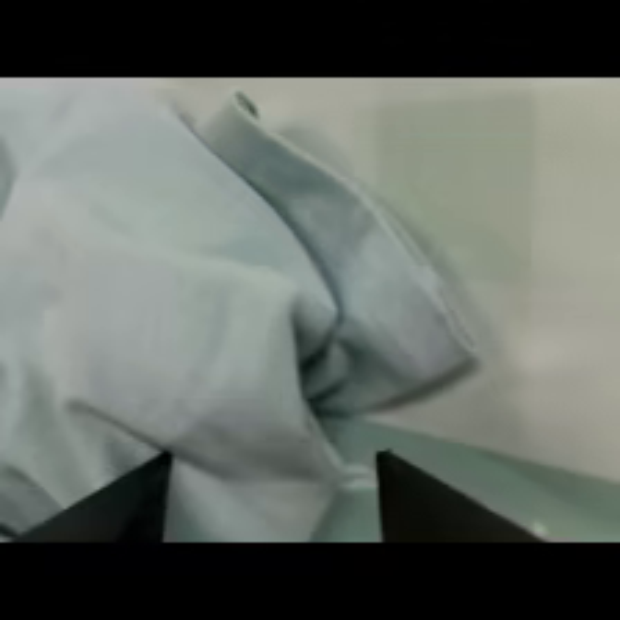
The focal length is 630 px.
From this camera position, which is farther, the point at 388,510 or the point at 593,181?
the point at 388,510

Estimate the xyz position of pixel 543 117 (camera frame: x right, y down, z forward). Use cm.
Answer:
(5.9, -4.9, 13.8)

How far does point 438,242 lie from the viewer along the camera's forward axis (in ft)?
0.528

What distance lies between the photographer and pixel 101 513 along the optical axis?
14.5cm

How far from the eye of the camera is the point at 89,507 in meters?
0.148

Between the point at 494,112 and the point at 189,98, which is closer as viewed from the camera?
the point at 494,112

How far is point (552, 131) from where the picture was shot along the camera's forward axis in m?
0.137

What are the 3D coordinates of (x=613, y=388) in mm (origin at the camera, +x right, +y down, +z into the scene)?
(75, 10, 139)

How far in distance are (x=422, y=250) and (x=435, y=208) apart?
1.2 centimetres

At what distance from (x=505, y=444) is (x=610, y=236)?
0.057m

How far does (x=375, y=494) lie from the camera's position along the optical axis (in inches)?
7.55

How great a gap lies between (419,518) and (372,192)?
8.7cm

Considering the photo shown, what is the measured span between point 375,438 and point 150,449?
0.220 ft

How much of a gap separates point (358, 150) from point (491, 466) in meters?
0.091

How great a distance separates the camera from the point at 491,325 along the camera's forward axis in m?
0.157

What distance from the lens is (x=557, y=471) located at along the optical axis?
153 millimetres

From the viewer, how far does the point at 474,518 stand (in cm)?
14.3

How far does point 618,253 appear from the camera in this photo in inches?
5.13

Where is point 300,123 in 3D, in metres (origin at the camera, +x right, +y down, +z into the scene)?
(0.009, -0.064, 0.182)
